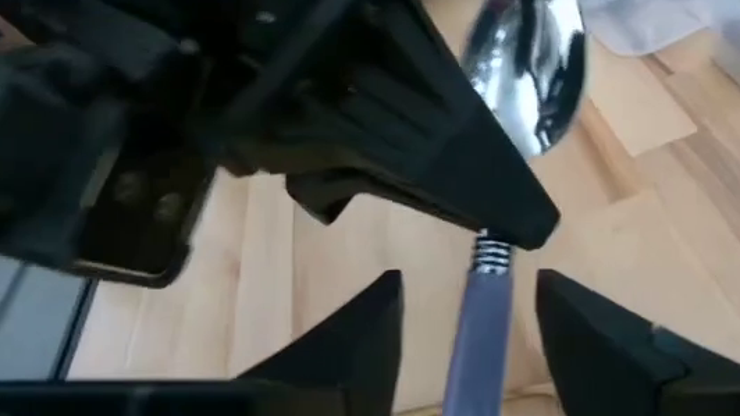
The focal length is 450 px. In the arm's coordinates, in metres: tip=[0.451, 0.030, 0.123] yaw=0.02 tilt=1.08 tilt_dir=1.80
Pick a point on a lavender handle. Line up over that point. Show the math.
Lavender handle: pixel (477, 331)
Going straight down, the gripper lands at: (485, 297)
Offset right in the image ≈ -0.003 m
Offset up in the image ≈ -0.008 m
Image right, in the arm's axes = (cos(yaw), sin(yaw)) = (cos(0.02), sin(0.02)) = (1.000, 0.020)
Image up, in the arm's axes = (-sin(yaw), cos(yaw)) = (-0.020, 1.000)
Move = offset right × image right + offset up × image up = -0.003 × (1.000, 0.020) + (-0.008) × (-0.020, 1.000) = (-0.003, -0.008) m
Target = tip + move = (0.451, 0.030) + (-0.003, -0.008) = (0.448, 0.022) m
Length of the move = √((-0.003)² + (-0.008)²) = 0.009 m
Lined up already (within 0.02 m)? 0.009 < 0.02, so yes
